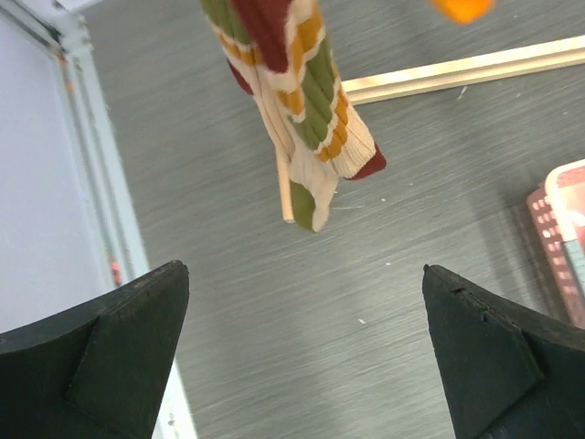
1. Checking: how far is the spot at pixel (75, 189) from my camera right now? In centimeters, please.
54.8 centimeters
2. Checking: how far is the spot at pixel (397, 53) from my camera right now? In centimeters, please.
47.8 centimeters
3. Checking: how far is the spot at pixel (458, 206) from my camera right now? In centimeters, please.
43.2 centimeters
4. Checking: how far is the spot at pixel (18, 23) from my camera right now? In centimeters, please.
55.4 centimeters
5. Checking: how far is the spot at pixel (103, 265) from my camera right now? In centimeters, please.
53.2 centimeters
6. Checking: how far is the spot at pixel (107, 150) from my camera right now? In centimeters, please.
53.6 centimeters
